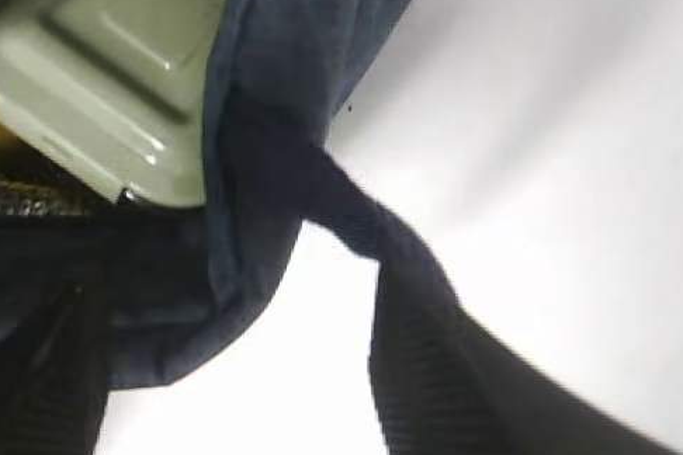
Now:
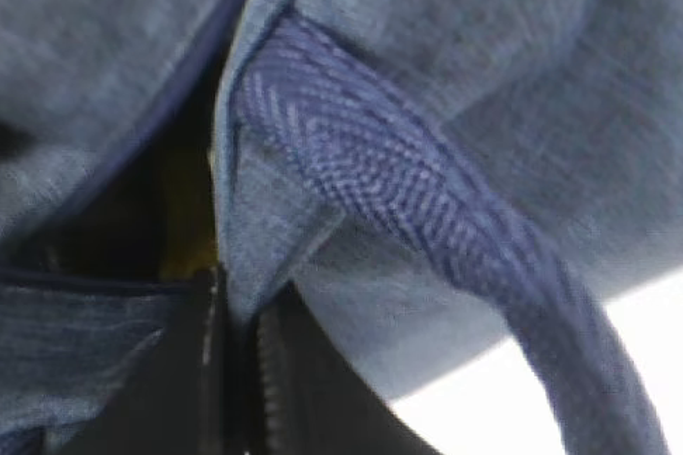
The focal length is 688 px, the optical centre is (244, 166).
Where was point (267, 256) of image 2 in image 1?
moved
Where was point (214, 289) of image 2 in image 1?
on the gripper
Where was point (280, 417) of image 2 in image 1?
on the gripper
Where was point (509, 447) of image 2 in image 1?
[349, 348]
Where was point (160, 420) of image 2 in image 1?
on the gripper
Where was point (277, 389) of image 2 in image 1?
on the gripper
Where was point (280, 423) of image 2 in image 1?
on the gripper
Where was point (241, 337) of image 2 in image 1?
on the gripper
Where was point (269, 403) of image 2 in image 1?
on the gripper
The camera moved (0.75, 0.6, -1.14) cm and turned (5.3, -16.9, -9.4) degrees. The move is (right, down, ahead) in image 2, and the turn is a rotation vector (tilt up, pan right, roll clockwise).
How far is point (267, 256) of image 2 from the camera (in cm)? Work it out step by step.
In image 1: it moved, so can't triangulate
Depth by eye: about 10.2 cm
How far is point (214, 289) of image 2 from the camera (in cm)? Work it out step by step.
In image 1: it moves with the camera, so can't triangulate
Depth by eye: about 10.5 cm
